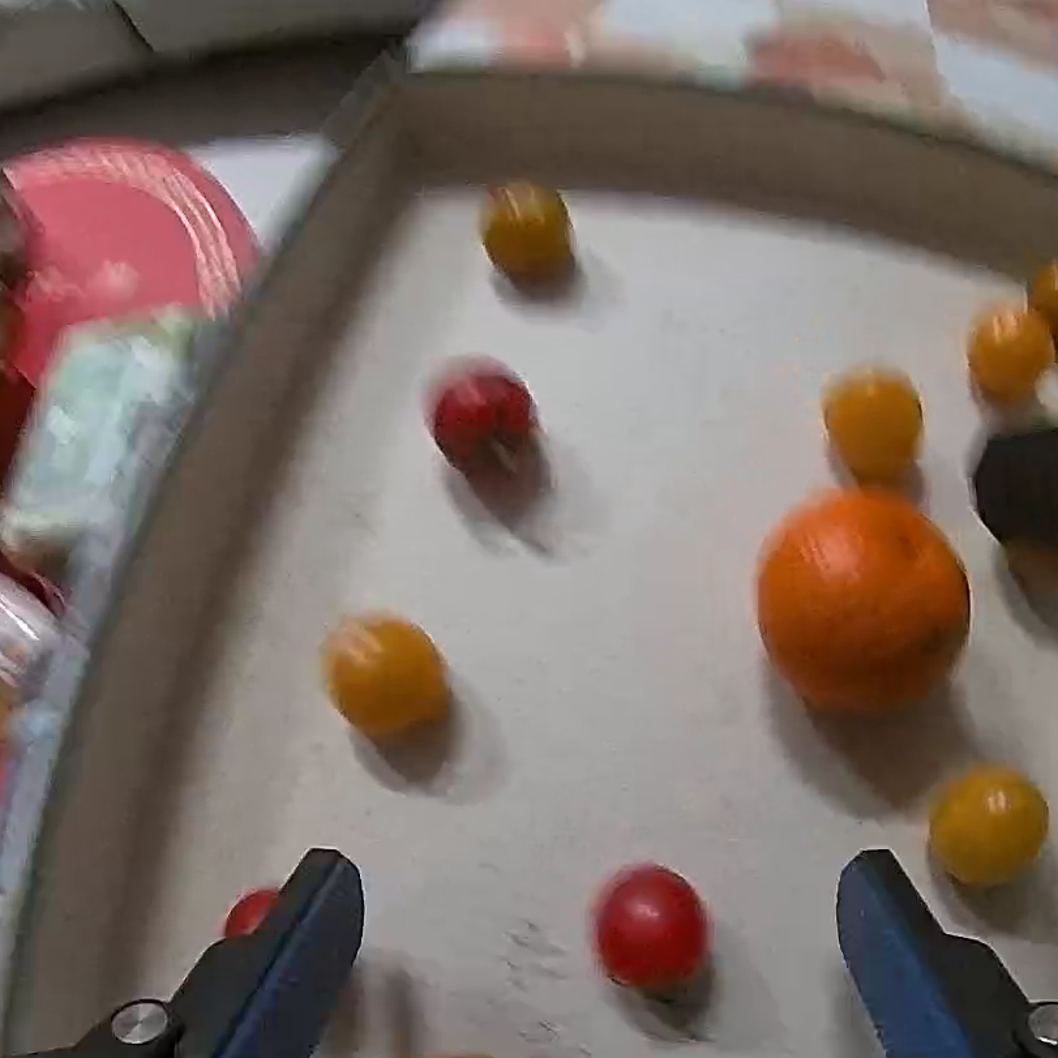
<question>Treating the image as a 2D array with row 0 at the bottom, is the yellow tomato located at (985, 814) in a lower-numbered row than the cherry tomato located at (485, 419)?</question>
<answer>yes</answer>
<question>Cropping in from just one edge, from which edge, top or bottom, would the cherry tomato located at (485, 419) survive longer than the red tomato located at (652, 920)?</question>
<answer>bottom</answer>
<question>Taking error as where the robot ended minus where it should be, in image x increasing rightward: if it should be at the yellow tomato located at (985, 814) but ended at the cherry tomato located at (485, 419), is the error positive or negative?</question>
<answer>negative</answer>
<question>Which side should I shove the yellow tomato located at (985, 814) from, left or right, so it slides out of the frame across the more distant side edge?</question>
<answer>right</answer>
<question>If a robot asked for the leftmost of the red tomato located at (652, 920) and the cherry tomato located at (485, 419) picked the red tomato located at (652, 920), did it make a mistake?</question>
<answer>yes</answer>
